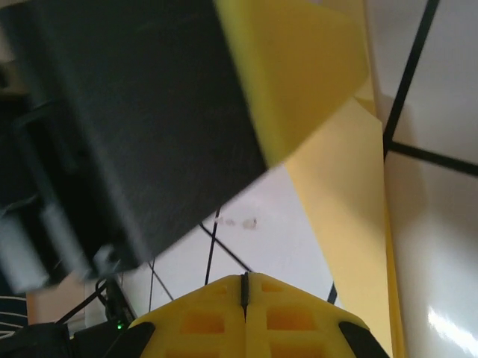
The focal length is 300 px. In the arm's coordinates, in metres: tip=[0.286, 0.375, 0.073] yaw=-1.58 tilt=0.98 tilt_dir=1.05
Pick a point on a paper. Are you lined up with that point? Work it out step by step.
Paper: at (351, 224)
Spot straight below the gripper: (353, 254)
Gap right in the image ≈ -0.001 m
Gap up in the image ≈ 0.013 m
Image right, in the arm's axes = (cos(yaw), sin(yaw)) = (cos(-1.58), sin(-1.58)) = (-0.009, -1.000)
Image up, in the arm's axes = (-sin(yaw), cos(yaw)) = (1.000, -0.009)
Move = gap right · image right + gap up · image up = -0.001 · (-0.009, -1.000) + 0.013 · (1.000, -0.009) = (0.013, 0.001) m
Goal = tip + move = (0.286, 0.375) + (0.013, 0.001) = (0.299, 0.376) m
Length of the move = √(0.013² + 0.001²) = 0.013 m
Lined up (within 0.02 m)? 0.013 < 0.02, so yes
